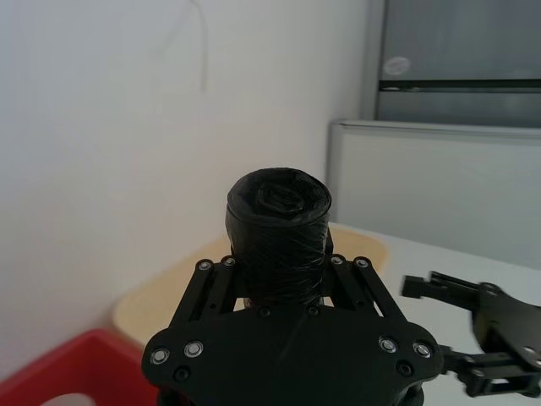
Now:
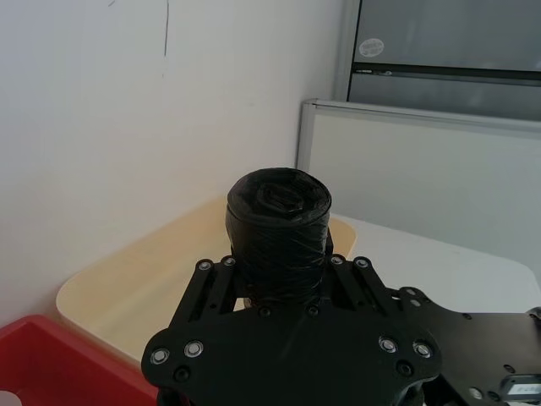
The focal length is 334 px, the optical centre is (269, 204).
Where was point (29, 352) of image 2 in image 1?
[92, 362]
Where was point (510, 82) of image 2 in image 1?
out of view
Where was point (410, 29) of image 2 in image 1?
[436, 45]
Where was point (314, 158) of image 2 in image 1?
[345, 179]
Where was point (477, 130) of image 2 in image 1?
[511, 143]
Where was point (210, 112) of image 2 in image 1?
[244, 140]
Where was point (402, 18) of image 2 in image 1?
[428, 35]
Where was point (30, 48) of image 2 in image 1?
[94, 100]
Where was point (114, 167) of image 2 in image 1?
[161, 196]
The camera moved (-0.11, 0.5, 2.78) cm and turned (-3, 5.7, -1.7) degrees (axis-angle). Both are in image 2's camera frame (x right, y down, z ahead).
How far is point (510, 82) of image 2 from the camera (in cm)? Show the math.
Match in image 1: out of view, so can't triangulate
Depth ≈ 90.4 cm
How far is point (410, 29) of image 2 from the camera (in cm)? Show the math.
Match in image 1: (436, 45)
Lens distortion: small
Without the rotation = (436, 45) rotated by (3, -5.7, 1.7) degrees = (405, 35)
Disparity in y = 35 - 29 = 6 px, too small to triangulate
Depth ≈ 94.8 cm
